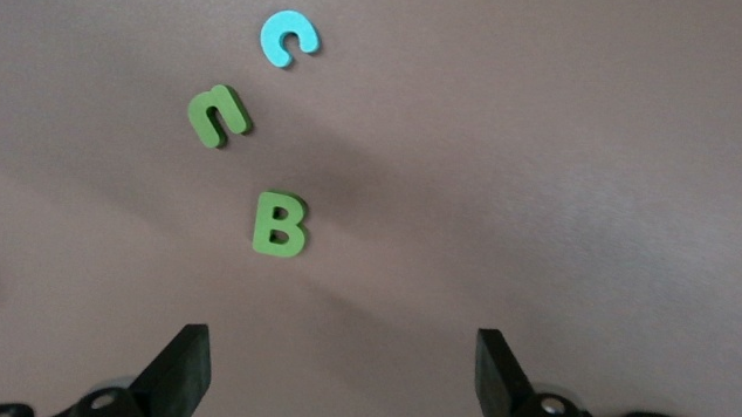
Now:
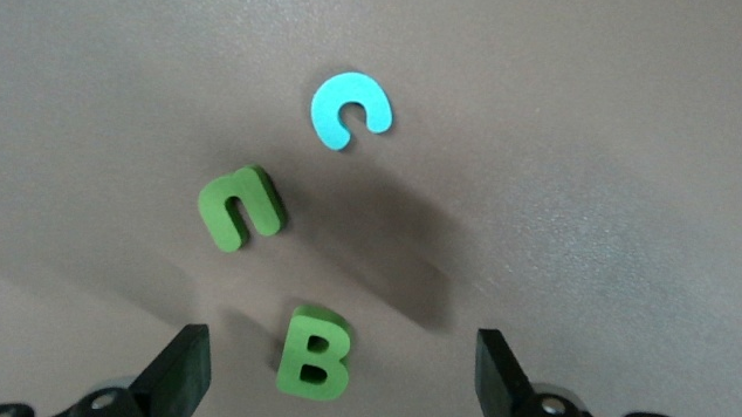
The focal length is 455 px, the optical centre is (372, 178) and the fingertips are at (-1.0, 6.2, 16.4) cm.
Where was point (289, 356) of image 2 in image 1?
[260, 223]
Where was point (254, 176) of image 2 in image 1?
[226, 91]
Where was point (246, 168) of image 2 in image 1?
[219, 85]
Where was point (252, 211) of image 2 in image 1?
[226, 116]
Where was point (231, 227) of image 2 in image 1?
[212, 129]
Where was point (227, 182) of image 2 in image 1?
[207, 96]
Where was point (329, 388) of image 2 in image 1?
[291, 246]
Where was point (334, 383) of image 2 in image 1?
[294, 242]
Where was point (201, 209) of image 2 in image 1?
[190, 116]
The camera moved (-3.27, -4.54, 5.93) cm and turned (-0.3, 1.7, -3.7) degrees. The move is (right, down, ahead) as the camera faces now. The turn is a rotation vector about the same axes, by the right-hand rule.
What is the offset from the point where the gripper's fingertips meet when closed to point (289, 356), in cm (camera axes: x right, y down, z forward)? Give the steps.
In image 1: (260, 223)
Lens distortion: small
Corrected for the turn = (260, 223) rotated by (0.3, -1.7, 3.7) degrees = (243, 213)
Parallax in y = 213 - 356 = -143 px
Pixels from centre = 213 - 178 = 35 px
Depth = (focal length · move down - pixels from centre · move ahead) / parallax = (455 · (-4.54) - 35 · 5.93) / (-143) = (-2065.7 - 207.55) / (-143) = -2273.25 / (-143) = 15.9 cm
Right of the camera = (x - centre x) · depth / focal length = (289 - 372) · 15.9 / 455 = -2.9 cm
Down from the camera = (y - centre y) · depth / focal length = (356 - 178) · 15.9 / 455 = 6.2 cm
Offset = (right, down, depth) - fingertips = (-2.9, 6.2, 15.9) - (-1.0, 6.2, 16.4) = (-1.9, 0.0, -0.5) cm
Would the fingertips close on that exact spot? yes
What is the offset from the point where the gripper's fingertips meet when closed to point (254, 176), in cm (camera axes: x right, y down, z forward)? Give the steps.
In image 1: (226, 91)
Lens distortion: small
Corrected for the turn = (226, 91) rotated by (0.3, -1.7, 3.7) degrees = (217, 78)
Parallax in y = 78 - 176 = -98 px
Pixels from centre = 78 - 178 = -100 px
Depth = (focal length · move down - pixels from centre · move ahead) / parallax = (455 · (-4.54) - (-100) · 5.93) / (-98) = (-2065.7 - (-593)) / (-98) = -1472.7 / (-98) = 15.0 cm
Right of the camera = (x - centre x) · depth / focal length = (254 - 372) · 15.0 / 455 = -3.9 cm
Down from the camera = (y - centre y) · depth / focal length = (176 - 178) · 15.0 / 455 = -0.1 cm
Offset = (right, down, depth) - fingertips = (-3.9, -0.1, 15.0) - (-1.0, 6.2, 16.4) = (-2.9, -6.3, -1.4) cm
Would the fingertips close on that exact spot? no
